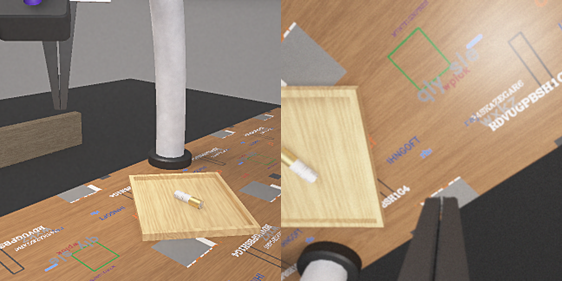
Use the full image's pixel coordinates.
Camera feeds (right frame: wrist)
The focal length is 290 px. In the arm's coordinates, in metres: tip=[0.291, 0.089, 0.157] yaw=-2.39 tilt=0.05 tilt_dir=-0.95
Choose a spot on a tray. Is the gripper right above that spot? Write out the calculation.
Tray: at (312, 138)
Where the gripper would land: (454, 66)
Error right in the image ≈ -0.160 m
Error up in the image ≈ -0.079 m
Image right, in the arm's axes = (cos(yaw), sin(yaw)) = (cos(-2.39), sin(-2.39)) = (-0.731, -0.683)
Image up, in the arm's axes = (-sin(yaw), cos(yaw)) = (0.683, -0.731)
Move = error right × image right + error up × image up = -0.160 × (-0.731, -0.683) + (-0.079) × (0.683, -0.731) = (0.063, 0.167) m
New position = tip + move = (0.291, 0.089) + (0.063, 0.167) = (0.354, 0.256) m
Distance to move = √(0.063² + 0.167²) = 0.178 m
Lined up (within 0.02 m)? 0.178 ≥ 0.02, so no
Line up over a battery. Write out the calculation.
Battery: at (296, 165)
Where the gripper would land: (454, 66)
Error right in the image ≈ -0.180 m
Error up in the image ≈ -0.107 m
Image right, in the arm's axes = (cos(yaw), sin(yaw)) = (cos(-2.39), sin(-2.39)) = (-0.731, -0.683)
Image up, in the arm's axes = (-sin(yaw), cos(yaw)) = (0.683, -0.731)
Move = error right × image right + error up × image up = -0.180 × (-0.731, -0.683) + (-0.107) × (0.683, -0.731) = (0.058, 0.201) m
New position = tip + move = (0.291, 0.089) + (0.058, 0.201) = (0.349, 0.290) m
Distance to move = √(0.058² + 0.201²) = 0.209 m
Lined up already (within 0.02 m)? 0.209 ≥ 0.02, so no
